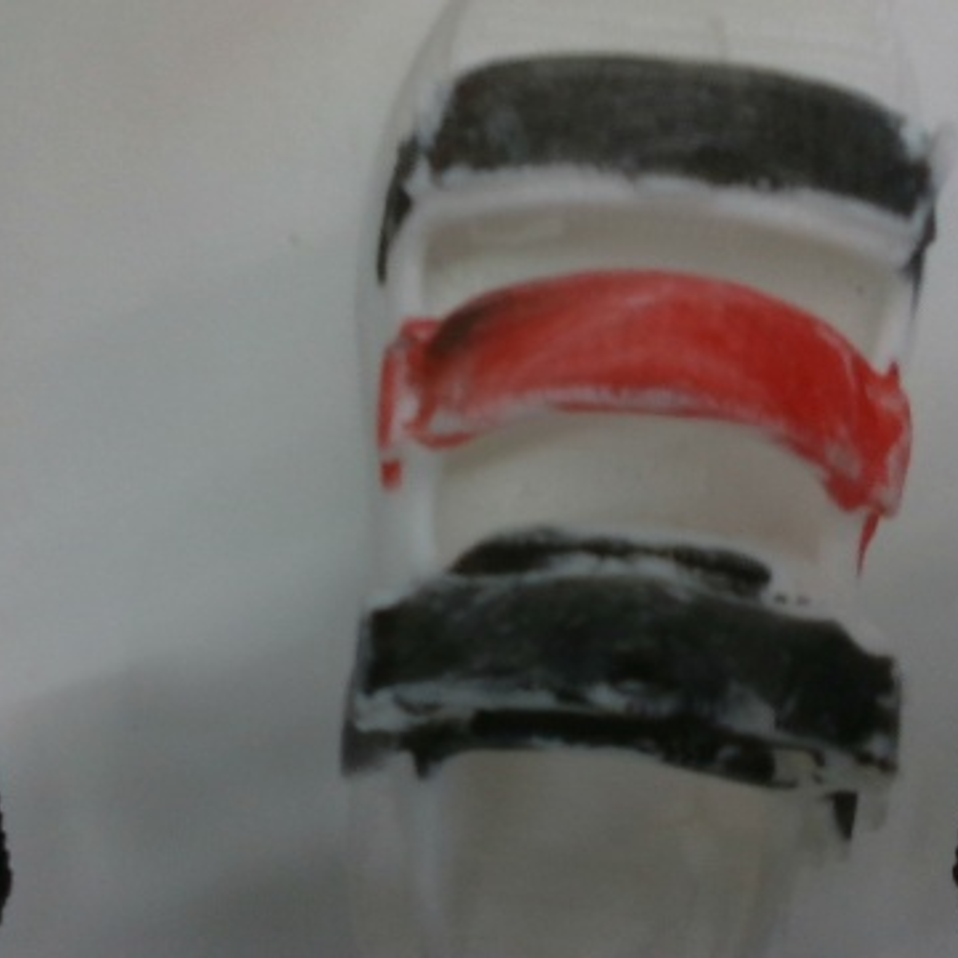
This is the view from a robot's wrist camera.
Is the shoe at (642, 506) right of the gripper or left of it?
right
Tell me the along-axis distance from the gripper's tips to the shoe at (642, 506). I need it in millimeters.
9 millimetres
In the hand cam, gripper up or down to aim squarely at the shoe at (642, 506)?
up
